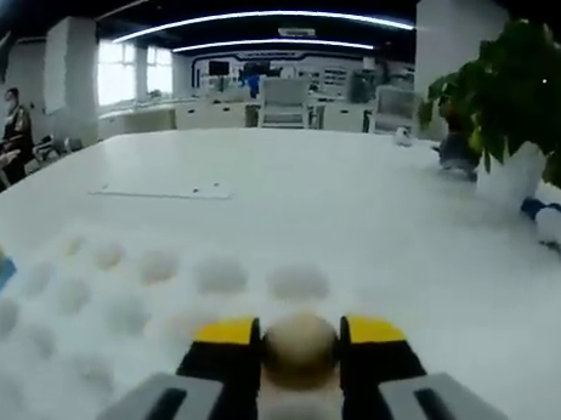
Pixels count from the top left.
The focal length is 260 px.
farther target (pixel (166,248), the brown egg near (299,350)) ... Pixel (166,248)
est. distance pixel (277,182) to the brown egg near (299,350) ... 33 cm
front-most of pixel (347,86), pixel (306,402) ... Pixel (306,402)
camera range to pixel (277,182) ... 41 cm
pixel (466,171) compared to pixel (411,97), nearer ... Pixel (466,171)
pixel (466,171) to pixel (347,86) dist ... 281 cm
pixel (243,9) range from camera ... 365 cm
